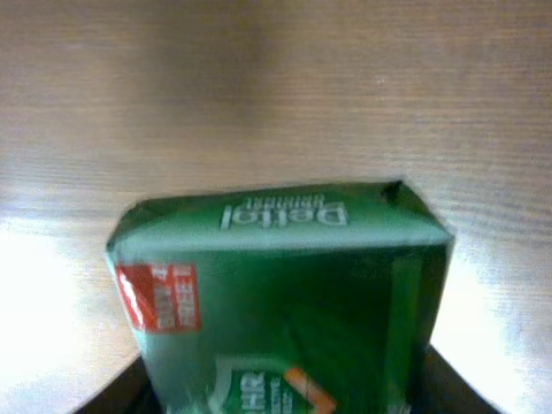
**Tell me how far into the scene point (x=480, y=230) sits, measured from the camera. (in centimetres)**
18.2

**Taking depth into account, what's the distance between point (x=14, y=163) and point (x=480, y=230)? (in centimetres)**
24.2

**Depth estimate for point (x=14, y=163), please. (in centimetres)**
19.6

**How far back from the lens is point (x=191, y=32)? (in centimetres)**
16.4

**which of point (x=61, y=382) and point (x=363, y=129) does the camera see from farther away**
point (x=61, y=382)

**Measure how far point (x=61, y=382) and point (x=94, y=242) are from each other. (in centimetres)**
11.8

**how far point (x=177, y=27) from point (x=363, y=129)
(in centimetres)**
9.5

